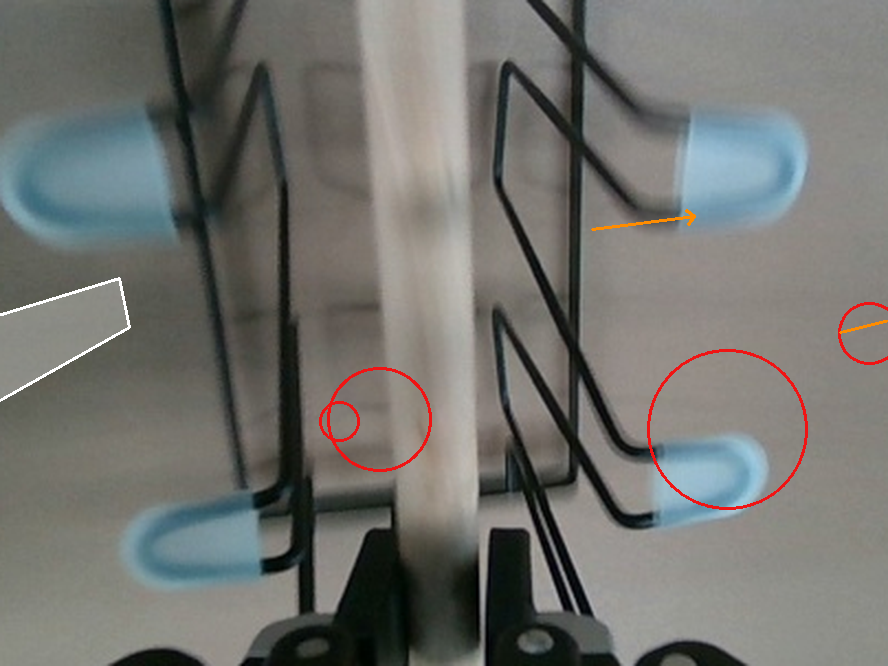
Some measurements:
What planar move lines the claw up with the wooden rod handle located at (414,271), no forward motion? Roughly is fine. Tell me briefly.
Approximately 0 cm to the left and 6 cm up.

